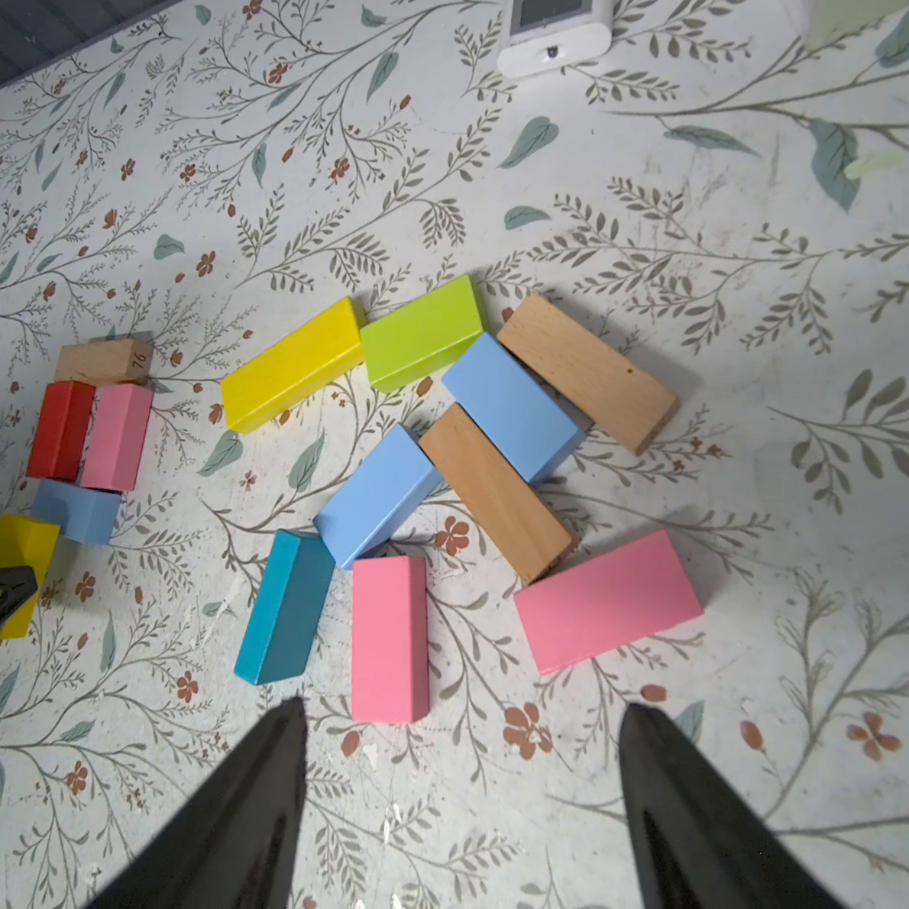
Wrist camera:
* **the spares width estimate (m):** 0.024
* **the spares length estimate (m):** 0.076
